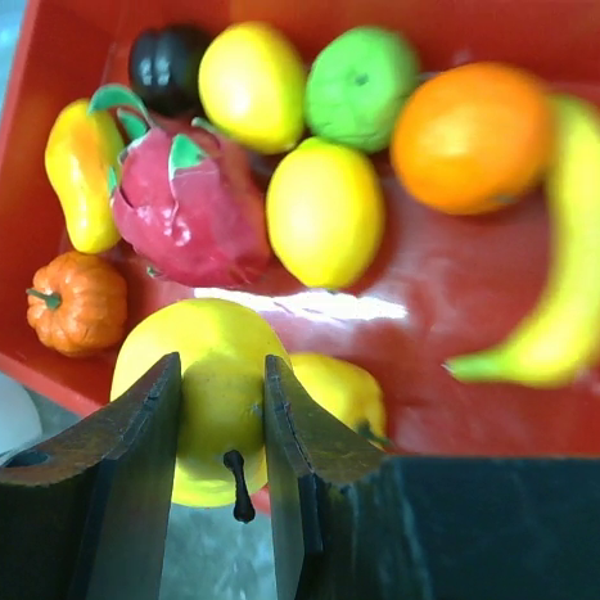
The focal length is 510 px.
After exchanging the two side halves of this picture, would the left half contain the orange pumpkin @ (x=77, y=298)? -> no
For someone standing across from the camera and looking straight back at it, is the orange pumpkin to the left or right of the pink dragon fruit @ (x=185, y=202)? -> right
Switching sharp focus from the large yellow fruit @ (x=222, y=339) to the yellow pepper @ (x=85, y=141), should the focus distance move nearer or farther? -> farther
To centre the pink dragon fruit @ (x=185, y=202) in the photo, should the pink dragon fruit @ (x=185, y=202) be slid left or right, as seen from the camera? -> right
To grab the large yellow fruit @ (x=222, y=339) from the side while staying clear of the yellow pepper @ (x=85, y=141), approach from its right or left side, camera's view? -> right
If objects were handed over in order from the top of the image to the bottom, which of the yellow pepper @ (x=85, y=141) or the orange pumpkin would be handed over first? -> the yellow pepper
